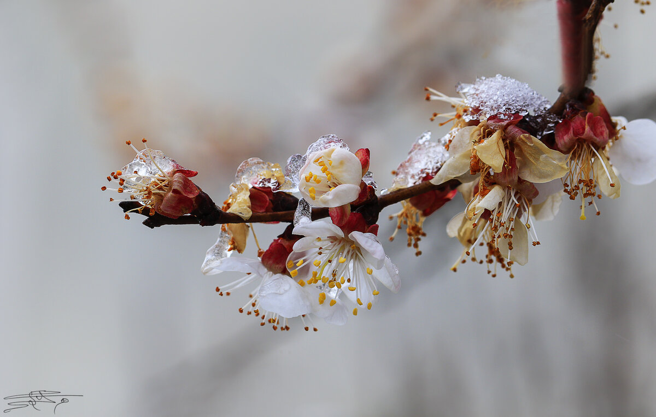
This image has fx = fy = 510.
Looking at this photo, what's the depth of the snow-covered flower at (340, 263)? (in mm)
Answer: 111
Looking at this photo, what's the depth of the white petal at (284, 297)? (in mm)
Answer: 107
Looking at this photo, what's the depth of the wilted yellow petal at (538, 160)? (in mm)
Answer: 110
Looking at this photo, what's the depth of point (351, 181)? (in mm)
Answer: 102
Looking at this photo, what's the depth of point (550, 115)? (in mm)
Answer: 123
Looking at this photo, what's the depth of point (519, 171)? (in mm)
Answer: 113
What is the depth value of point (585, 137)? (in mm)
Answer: 117
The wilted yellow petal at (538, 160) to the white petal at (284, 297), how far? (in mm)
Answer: 62
